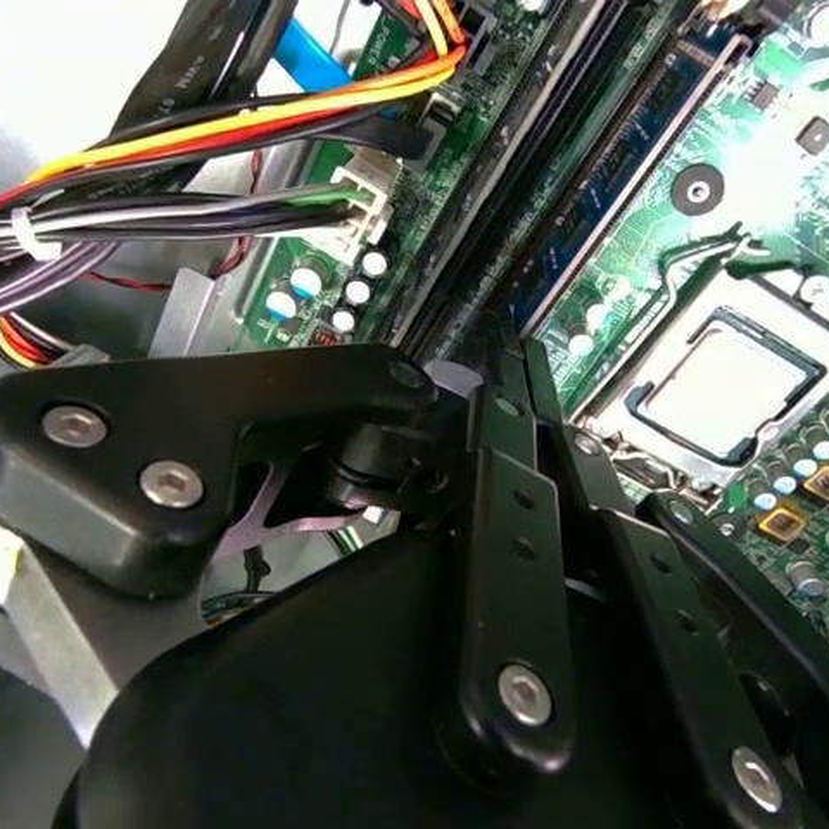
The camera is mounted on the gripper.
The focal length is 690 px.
How far is the square silver processor near (736,361) from me, looking through this camera? Round it.
~17 cm.
Does the square silver processor near (736,361) have a width larger than 7.7 cm? (yes/no)
No.
